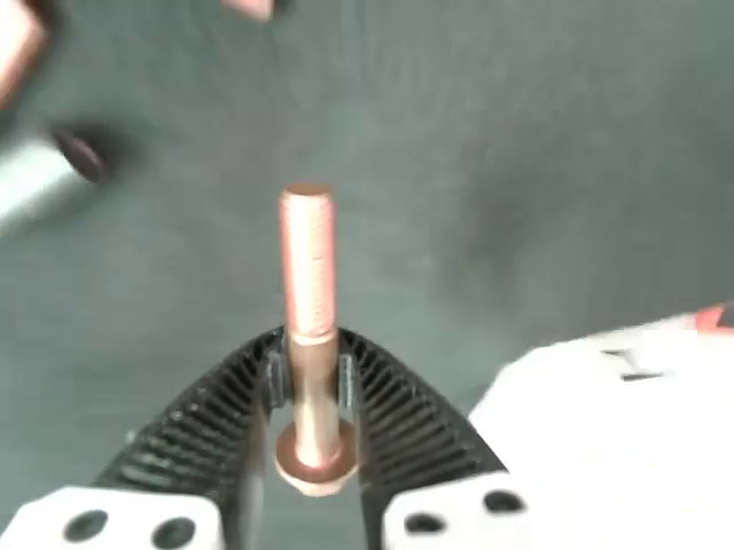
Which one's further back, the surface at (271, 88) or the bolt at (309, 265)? The surface at (271, 88)
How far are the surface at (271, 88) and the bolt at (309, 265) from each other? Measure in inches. 2.4in
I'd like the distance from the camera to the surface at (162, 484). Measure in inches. 3.1in
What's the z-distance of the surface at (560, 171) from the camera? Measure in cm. 17.6cm
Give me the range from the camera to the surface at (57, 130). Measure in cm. 13.6cm
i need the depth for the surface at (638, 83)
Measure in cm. 16.4cm
